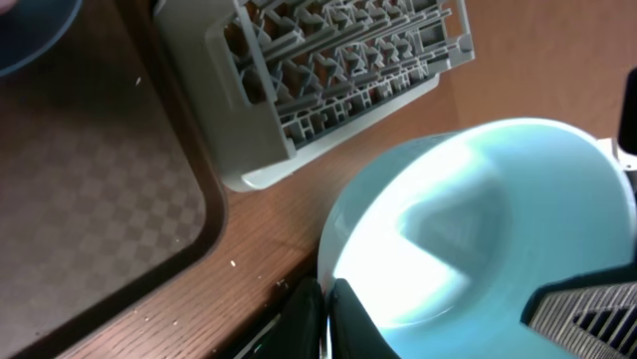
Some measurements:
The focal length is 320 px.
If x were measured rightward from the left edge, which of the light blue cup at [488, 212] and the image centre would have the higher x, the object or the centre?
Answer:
The object.
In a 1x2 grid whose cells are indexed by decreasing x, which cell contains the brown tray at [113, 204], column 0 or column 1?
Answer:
Column 1.
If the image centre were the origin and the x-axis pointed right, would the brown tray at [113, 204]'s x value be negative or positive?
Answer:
Negative.
